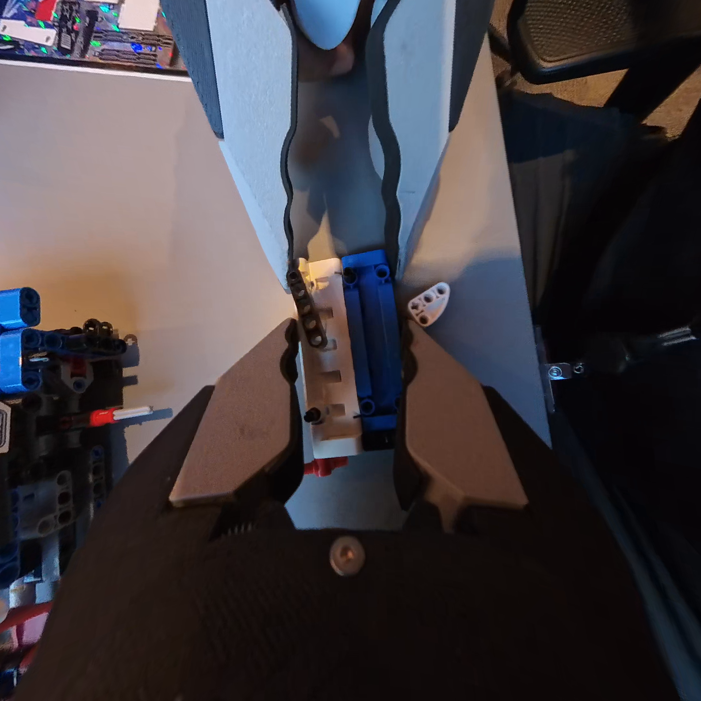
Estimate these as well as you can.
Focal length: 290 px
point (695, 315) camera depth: 5.9 inches
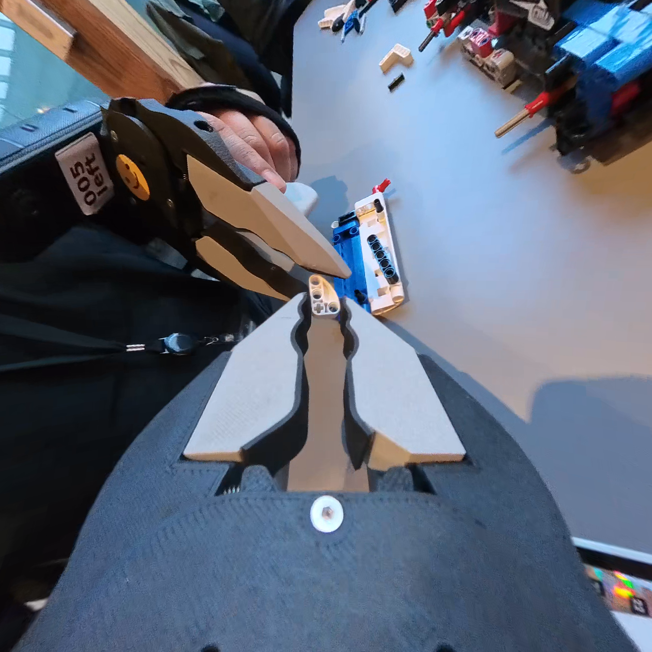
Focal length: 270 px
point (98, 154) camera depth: 6.2 inches
